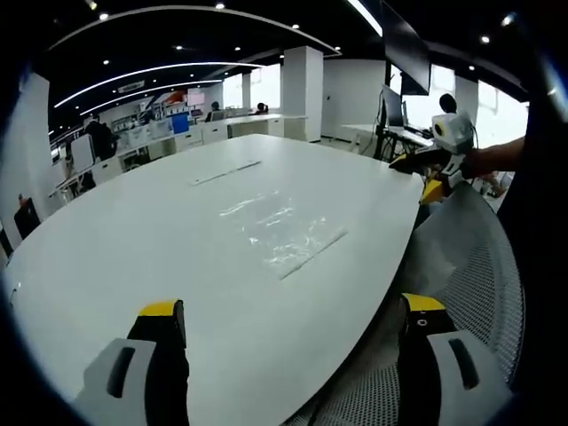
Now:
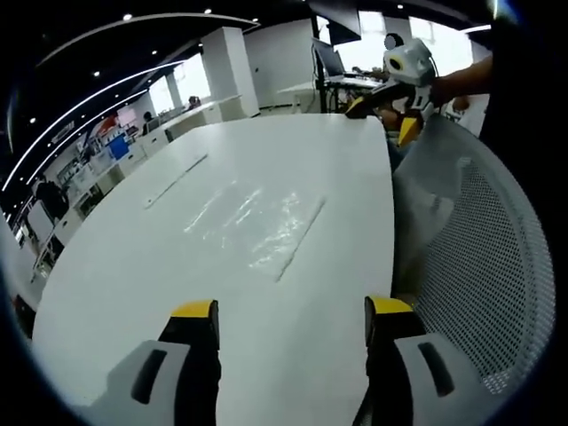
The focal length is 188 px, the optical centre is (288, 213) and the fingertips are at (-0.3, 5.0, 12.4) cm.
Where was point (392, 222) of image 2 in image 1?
[397, 268]
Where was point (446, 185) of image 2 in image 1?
[455, 251]
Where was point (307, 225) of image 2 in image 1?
[323, 246]
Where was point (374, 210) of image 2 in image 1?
[385, 254]
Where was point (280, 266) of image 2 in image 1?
[288, 269]
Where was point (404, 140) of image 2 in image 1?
[426, 199]
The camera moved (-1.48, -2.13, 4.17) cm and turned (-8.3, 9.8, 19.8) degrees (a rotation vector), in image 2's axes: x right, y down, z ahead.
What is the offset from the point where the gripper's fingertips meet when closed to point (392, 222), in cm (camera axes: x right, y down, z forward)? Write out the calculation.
Same point in image 1: (397, 268)
Lens distortion: too large to triangulate
Depth by eye ≈ 26.4 cm
Right of the camera ≈ 16.4 cm
Down from the camera ≈ 1.4 cm
From the fingertips = (right, down, depth) - fingertips = (16.4, 1.4, 26.4) - (-0.3, 5.0, 12.4) = (16.7, -3.6, 14.0) cm
Between the fingers? no
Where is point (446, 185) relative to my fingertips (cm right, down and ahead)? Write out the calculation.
Same point in image 1: (455, 251)
Lens distortion: too large to triangulate
Depth by eye ≈ 19.1 cm
Right of the camera ≈ 22.1 cm
Down from the camera ≈ -3.9 cm
From the fingertips = (right, down, depth) - fingertips = (22.1, -3.9, 19.1) - (-0.3, 5.0, 12.4) = (22.4, -8.9, 6.7) cm
Between the fingers? no
